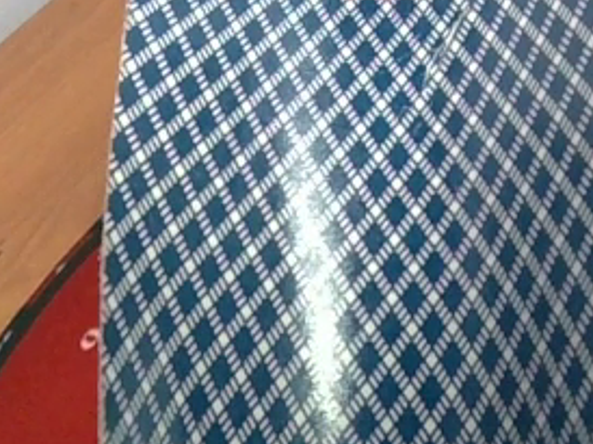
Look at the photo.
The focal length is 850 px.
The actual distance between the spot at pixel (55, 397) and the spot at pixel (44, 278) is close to 7.1 cm.
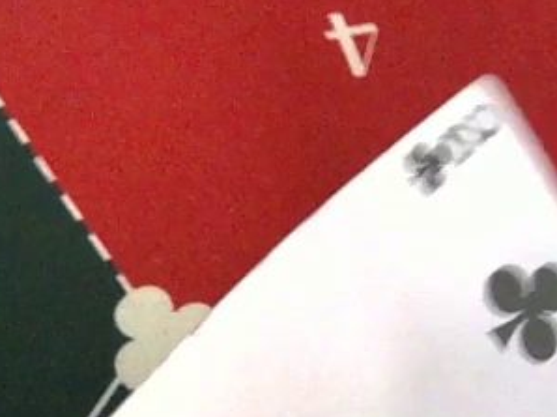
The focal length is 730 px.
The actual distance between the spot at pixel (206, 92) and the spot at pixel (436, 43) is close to 4.3 cm.
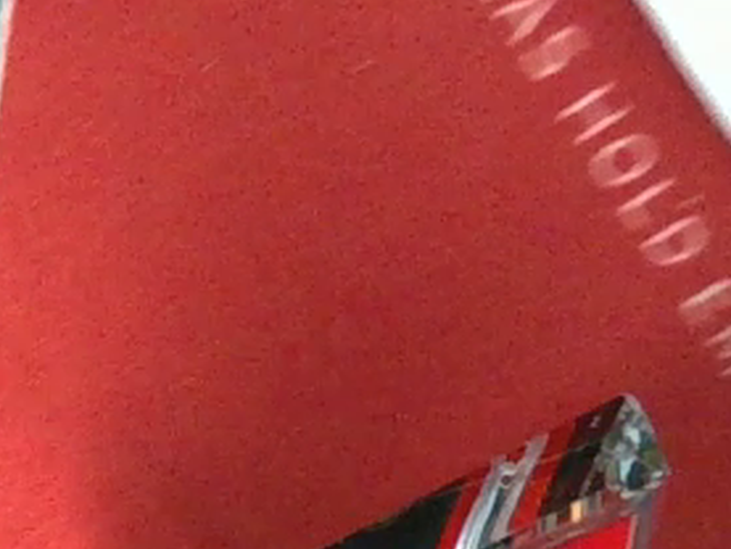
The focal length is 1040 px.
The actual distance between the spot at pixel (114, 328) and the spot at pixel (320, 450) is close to 2.7 cm.
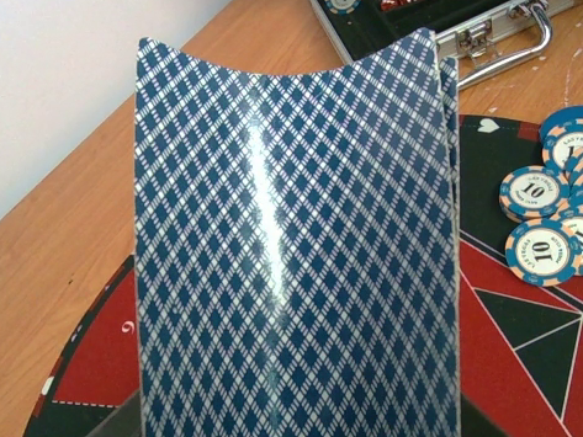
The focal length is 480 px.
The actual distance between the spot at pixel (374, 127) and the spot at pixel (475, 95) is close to 34.1 cm.
